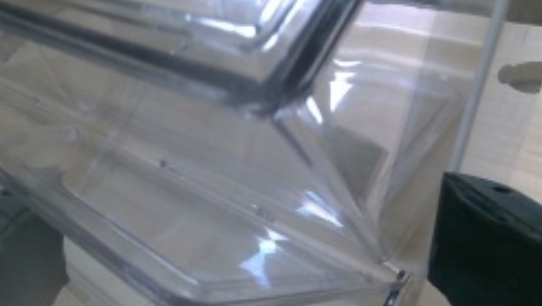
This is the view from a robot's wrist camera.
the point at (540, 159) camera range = 0.337 meters
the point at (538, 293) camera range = 0.078 meters
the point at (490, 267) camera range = 0.088 meters
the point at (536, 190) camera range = 0.316 meters
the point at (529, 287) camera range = 0.079 meters
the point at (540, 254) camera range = 0.077 meters
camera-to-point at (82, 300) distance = 0.272 meters
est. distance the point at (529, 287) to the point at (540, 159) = 0.291 meters
